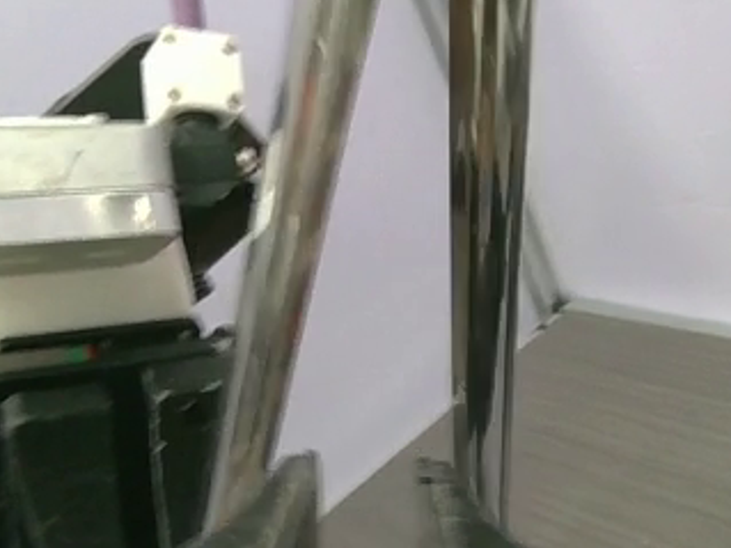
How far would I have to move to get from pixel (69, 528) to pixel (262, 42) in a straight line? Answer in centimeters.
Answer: 64.2
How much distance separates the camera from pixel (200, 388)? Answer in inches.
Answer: 8.3
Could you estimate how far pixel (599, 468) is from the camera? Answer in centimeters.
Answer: 68.5
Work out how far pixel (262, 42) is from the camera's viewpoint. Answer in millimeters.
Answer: 790
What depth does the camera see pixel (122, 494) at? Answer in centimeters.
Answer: 21.0
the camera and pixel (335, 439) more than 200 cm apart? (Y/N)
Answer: N
